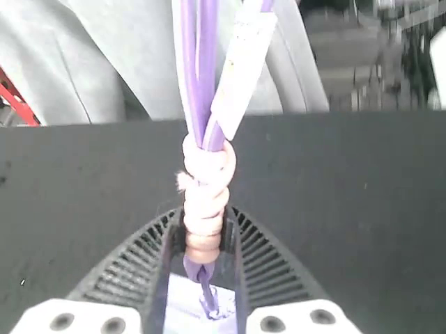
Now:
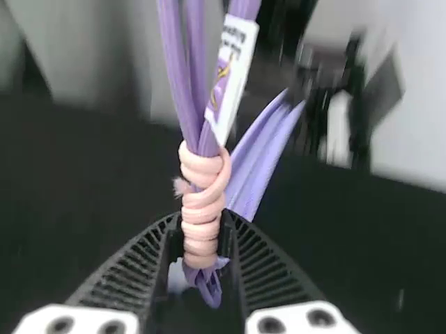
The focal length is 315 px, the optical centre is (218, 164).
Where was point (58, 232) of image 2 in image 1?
hidden
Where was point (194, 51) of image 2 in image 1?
moved
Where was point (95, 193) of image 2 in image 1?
hidden
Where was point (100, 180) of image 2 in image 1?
hidden
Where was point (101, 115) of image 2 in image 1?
hidden
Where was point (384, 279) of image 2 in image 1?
out of view
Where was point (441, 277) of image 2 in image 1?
out of view
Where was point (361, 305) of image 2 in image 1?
out of view
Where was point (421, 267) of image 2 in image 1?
out of view
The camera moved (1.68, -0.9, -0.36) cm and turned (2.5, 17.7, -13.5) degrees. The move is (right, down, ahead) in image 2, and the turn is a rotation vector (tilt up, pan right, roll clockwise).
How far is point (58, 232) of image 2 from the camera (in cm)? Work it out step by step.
In image 1: hidden, so can't triangulate
Estimated depth ≈ 34.4 cm
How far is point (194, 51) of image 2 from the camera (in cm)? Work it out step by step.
In image 1: it moved, so can't triangulate
Estimated depth ≈ 9.3 cm
